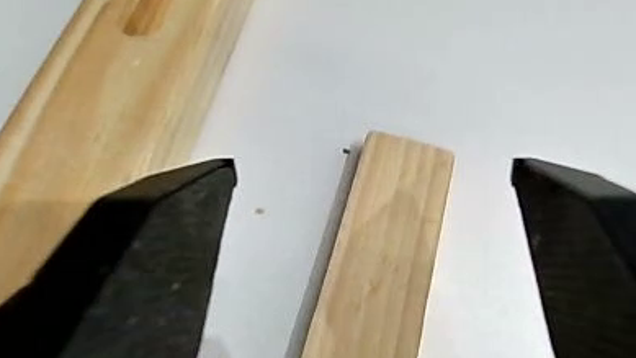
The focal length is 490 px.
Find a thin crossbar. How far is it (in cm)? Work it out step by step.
Pixel: (363, 345)
Opposite edges: (311, 317), (418, 345)
Span in pixels = sqrt((418 - 311)^2 + (345 - 317)^2) = 111 px
Real span: about 2.5 cm
Depth = focal length * real span / span in pixels = 490 * 2.5 / 111 = 11.0 cm
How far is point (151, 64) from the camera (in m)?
0.125
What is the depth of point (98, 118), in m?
0.118
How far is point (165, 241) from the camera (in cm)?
7.4
